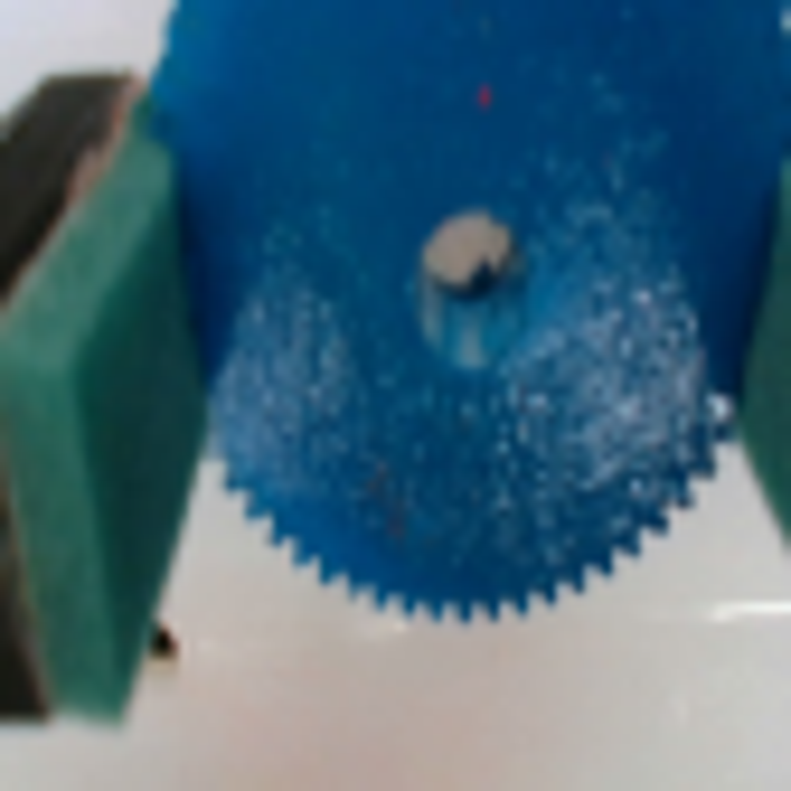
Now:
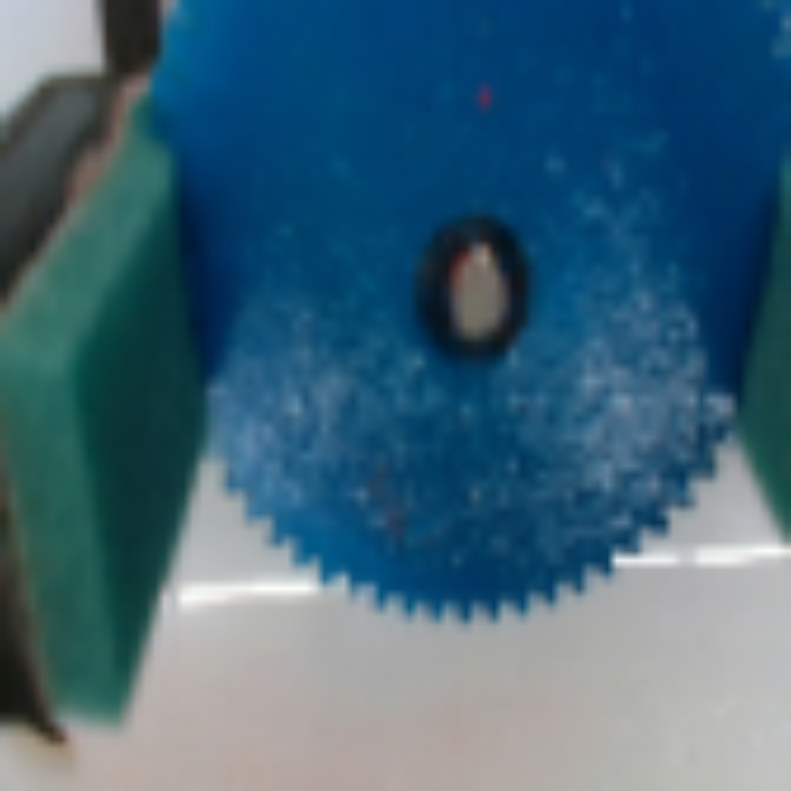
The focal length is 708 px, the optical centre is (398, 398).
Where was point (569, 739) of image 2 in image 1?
[626, 747]
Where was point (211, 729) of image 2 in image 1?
[269, 756]
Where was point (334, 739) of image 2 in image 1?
[395, 759]
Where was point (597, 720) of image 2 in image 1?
[653, 727]
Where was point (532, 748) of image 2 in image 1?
[589, 758]
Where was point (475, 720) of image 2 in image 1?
[535, 733]
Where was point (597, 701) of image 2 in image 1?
[654, 709]
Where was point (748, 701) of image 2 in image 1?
out of view
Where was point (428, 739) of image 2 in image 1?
[489, 754]
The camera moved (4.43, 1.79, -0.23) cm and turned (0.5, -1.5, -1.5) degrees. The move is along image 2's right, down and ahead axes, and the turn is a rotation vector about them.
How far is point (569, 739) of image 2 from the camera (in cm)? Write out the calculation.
In image 1: (626, 747)
Lens distortion: too large to triangulate
Depth by eye ≈ 41.3 cm
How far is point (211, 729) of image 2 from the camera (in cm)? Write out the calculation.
In image 1: (269, 756)
Lens distortion: too large to triangulate
Depth by eye ≈ 43.4 cm
